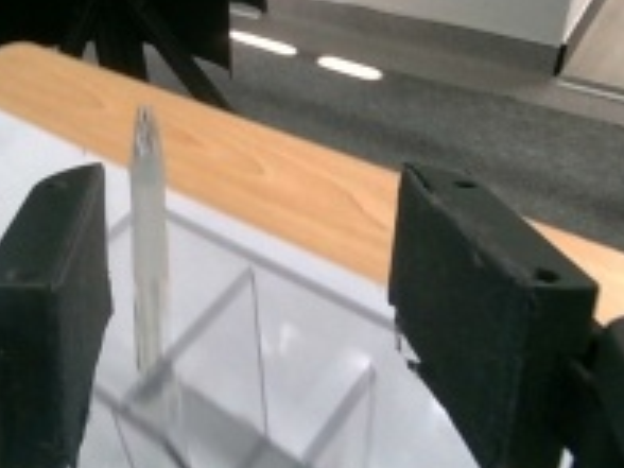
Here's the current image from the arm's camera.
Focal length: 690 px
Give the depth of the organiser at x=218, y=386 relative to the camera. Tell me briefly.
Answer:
About 215 mm from the camera.
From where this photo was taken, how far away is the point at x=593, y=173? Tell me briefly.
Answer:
Maybe 1353 mm.
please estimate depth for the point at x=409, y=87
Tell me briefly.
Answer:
I'd estimate 1564 mm.
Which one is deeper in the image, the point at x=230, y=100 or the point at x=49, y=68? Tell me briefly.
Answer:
My answer is the point at x=230, y=100.
